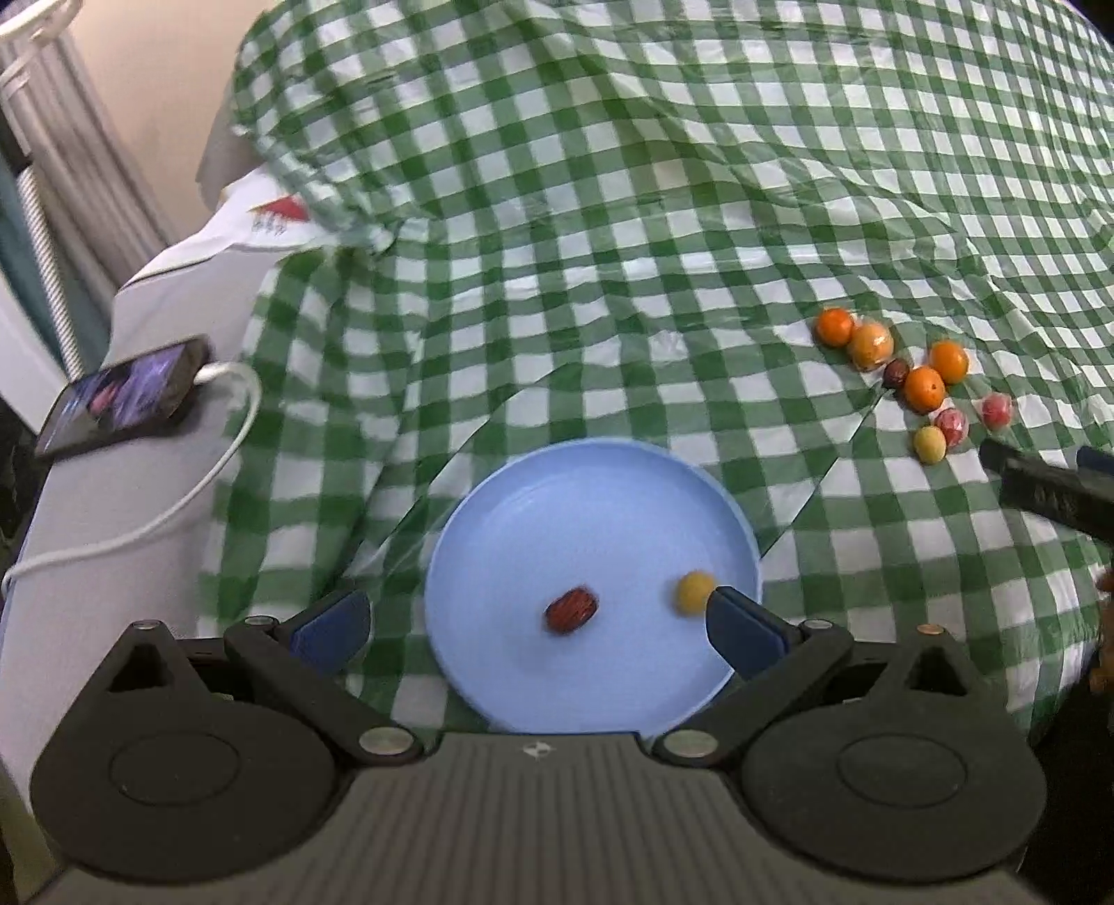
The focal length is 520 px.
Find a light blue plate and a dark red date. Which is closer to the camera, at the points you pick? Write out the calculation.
Light blue plate: at (599, 488), depth ≈ 34.8 cm
Dark red date: at (571, 611), depth ≈ 29.0 cm
Depths: 29.0 < 34.8
Answer: dark red date
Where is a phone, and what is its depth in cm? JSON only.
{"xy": [126, 397], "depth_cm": 25.6}
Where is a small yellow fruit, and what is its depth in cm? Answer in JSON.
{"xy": [695, 592], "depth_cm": 28.5}
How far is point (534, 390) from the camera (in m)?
0.42
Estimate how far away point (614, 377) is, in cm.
41.9
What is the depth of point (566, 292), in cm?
49.2
